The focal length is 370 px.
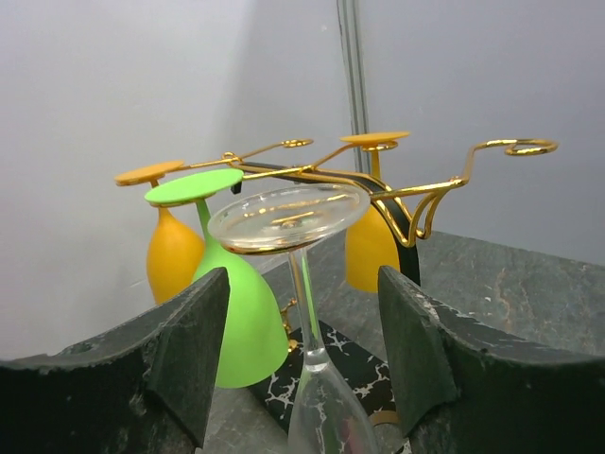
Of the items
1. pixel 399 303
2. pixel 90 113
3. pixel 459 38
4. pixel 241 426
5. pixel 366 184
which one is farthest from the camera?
pixel 459 38

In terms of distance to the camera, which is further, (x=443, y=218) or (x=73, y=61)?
(x=443, y=218)

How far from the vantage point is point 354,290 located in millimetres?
640

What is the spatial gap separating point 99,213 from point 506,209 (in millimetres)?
723

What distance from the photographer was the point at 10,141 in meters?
0.450

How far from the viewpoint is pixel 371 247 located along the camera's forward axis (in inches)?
15.64

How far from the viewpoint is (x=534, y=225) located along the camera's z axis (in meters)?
0.701

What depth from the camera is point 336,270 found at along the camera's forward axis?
0.715m

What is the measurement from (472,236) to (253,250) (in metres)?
0.746

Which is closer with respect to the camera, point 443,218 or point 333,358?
point 333,358

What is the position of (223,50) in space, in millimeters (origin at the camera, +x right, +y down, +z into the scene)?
(-144, -299, 623)

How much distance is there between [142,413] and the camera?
0.229 ft

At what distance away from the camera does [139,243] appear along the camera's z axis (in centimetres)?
57.5

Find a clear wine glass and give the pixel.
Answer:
(288,216)

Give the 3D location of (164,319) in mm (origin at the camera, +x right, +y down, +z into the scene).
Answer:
(-36, 23, 92)

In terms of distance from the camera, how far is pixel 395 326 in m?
0.118

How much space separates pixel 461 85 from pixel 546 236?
33.1 cm

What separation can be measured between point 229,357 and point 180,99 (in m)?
0.446

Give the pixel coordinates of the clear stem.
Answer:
(304, 303)
